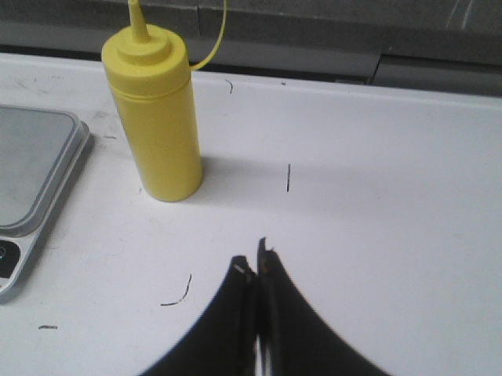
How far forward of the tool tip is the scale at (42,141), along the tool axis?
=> About 276 millimetres
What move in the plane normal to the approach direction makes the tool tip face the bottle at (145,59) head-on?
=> Left by 75 millimetres / up by 55 millimetres
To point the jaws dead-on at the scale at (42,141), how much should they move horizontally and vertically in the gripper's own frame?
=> Left by 210 millimetres / down by 30 millimetres
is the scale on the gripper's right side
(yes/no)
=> No
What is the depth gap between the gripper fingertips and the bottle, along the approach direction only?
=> About 178 millimetres
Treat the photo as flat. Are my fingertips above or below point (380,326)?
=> Above
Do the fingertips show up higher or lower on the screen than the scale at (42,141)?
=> Lower
